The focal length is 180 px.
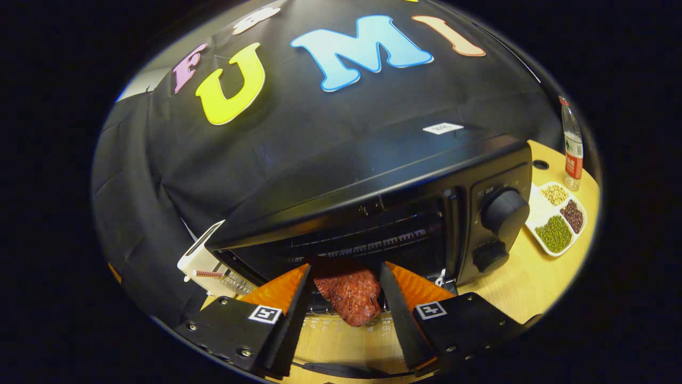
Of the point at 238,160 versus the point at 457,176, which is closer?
the point at 457,176

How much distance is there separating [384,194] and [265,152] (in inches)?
17.13

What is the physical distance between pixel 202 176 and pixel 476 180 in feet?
2.339

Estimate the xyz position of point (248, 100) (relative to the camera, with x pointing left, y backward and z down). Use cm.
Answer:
(26.8, -36.0, -30.6)

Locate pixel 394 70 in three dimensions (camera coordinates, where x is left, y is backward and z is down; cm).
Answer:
(-13.2, -31.0, -36.1)

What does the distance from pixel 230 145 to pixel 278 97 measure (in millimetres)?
220

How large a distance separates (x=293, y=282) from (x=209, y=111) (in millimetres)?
623

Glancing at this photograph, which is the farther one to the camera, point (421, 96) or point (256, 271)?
point (421, 96)

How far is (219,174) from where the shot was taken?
46.4cm

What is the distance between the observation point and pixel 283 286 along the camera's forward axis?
101 millimetres

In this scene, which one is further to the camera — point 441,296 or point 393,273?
point 393,273

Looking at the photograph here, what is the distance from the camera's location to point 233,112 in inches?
14.82

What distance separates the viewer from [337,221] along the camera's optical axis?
0.306ft

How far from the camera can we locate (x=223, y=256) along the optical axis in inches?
6.21

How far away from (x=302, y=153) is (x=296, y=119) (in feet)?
0.341

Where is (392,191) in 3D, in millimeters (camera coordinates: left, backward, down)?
(-25, -84, -3)

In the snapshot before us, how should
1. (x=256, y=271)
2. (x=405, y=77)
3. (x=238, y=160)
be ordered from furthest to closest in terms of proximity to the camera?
(x=238, y=160) → (x=405, y=77) → (x=256, y=271)

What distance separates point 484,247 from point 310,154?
1.356 feet

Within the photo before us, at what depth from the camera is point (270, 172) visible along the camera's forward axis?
1.472 ft

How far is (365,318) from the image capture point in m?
0.117

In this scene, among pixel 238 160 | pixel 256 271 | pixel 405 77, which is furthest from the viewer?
pixel 238 160

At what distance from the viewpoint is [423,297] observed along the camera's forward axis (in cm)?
7.7

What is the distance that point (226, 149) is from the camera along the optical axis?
0.428 m
